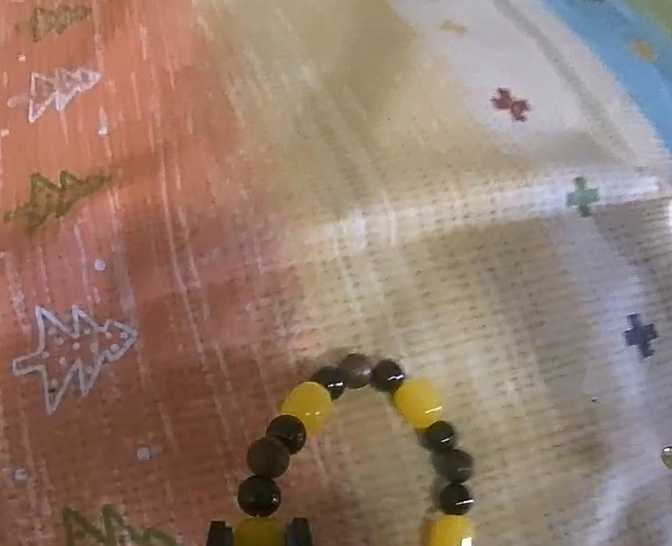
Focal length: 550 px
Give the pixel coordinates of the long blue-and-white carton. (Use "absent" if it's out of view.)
absent
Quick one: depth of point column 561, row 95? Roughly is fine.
Approx. 241 millimeters.
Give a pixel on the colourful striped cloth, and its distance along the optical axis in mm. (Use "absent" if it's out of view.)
column 158, row 128, 205 millimeters
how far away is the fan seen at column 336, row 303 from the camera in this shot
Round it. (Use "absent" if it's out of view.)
absent
